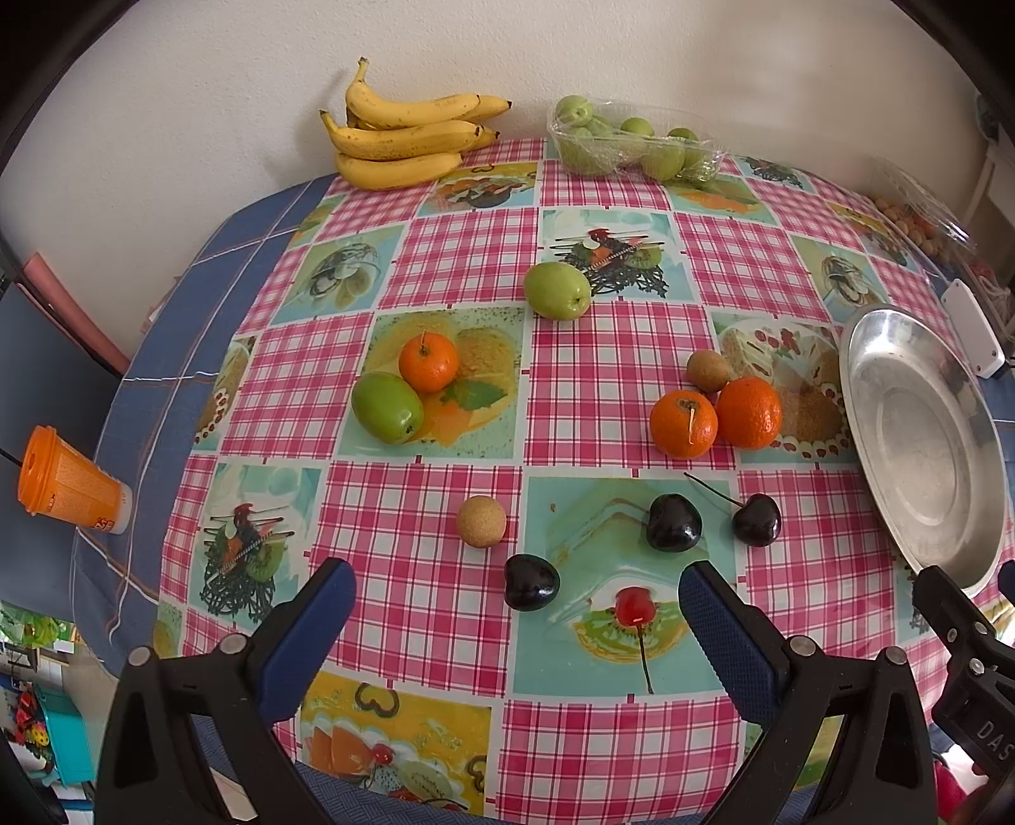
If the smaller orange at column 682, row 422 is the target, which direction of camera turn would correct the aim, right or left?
right
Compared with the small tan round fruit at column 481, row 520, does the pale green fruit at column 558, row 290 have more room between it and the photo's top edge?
no
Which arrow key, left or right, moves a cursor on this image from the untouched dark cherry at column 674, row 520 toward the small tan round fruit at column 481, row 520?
left
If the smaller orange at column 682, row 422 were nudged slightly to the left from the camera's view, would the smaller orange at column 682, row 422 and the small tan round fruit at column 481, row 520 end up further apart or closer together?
closer together
